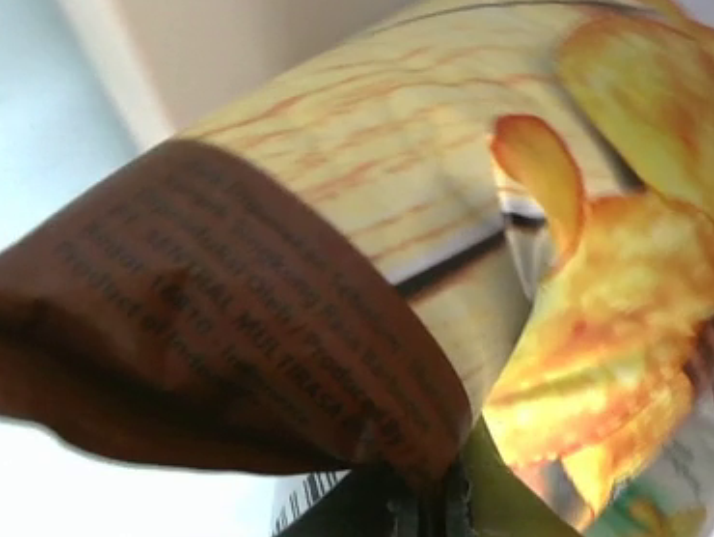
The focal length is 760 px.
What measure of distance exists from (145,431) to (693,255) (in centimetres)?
10.8

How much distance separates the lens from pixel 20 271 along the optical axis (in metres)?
0.089

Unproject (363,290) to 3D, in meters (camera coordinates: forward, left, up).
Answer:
(0.094, -0.001, -0.003)

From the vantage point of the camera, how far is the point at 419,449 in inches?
3.74

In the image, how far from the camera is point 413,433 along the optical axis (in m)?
0.094

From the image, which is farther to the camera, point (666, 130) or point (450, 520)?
point (666, 130)

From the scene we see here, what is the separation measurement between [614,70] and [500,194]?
0.045 meters

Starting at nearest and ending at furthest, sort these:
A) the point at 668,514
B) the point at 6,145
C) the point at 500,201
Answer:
the point at 500,201 → the point at 6,145 → the point at 668,514

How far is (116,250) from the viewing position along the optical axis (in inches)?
3.58

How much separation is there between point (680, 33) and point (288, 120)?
92 mm

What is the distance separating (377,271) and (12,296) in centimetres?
4.1

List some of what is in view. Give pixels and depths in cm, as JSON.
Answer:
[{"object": "brown-ended bag", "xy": [398, 244], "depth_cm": 10.0}]

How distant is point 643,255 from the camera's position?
0.136 meters

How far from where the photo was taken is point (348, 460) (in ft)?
0.301

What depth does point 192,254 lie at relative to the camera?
9.2 cm

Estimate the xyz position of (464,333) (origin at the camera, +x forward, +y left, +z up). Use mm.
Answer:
(102, -15, -9)

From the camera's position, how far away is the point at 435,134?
0.112m

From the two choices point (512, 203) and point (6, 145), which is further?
point (6, 145)
